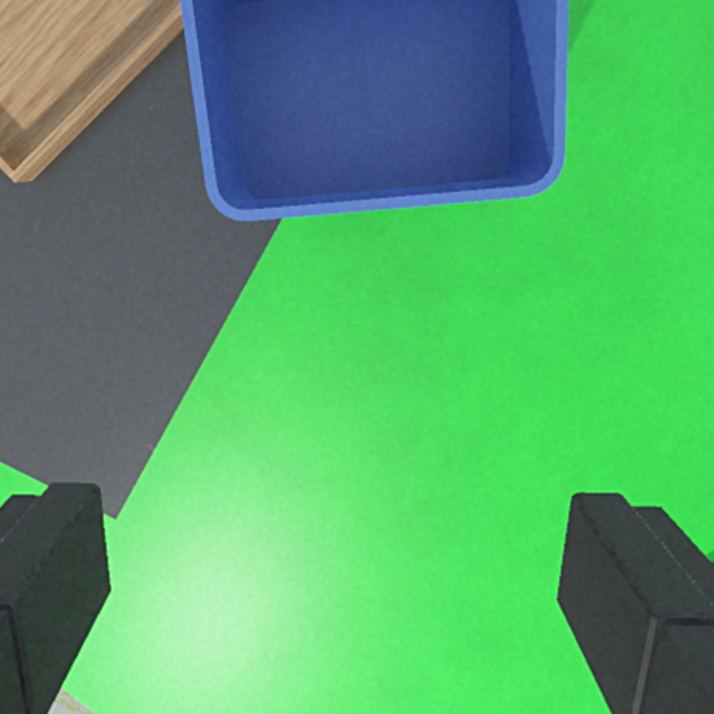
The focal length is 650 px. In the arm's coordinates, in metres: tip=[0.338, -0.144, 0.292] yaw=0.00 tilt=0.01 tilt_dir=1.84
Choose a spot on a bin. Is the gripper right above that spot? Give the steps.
Bin: at (375, 95)
Going straight down, the gripper lands at: (339, 255)
Offset right in the picture ≈ 0.019 m
Offset up in the picture ≈ 0.094 m
Picture right, in the arm's axes = (cos(yaw), sin(yaw)) = (cos(0.00), sin(0.00)) = (1.000, 0.000)
Picture up, in the arm's axes = (-sin(yaw), cos(yaw)) = (0.000, 1.000)
Move = offset right × picture right + offset up × picture up = 0.019 × (1.000, 0.000) + 0.094 × (0.000, 1.000) = (0.019, 0.094) m
Goal = tip + move = (0.338, -0.144) + (0.019, 0.094) = (0.357, -0.050) m
Distance to move = √(0.019² + 0.094²) = 0.096 m
Lined up (within 0.02 m)? 0.096 ≥ 0.02, so no
